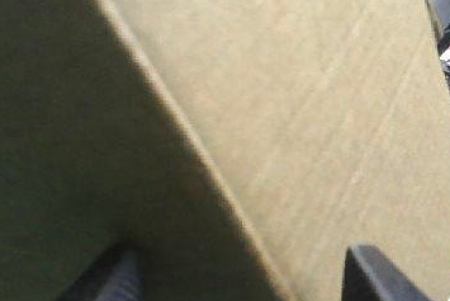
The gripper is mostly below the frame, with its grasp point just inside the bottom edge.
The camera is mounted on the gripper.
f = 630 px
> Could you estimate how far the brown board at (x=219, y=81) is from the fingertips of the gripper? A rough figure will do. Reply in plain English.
Around 4 cm, I'd say.
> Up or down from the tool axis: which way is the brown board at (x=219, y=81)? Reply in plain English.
The gripper should go up.
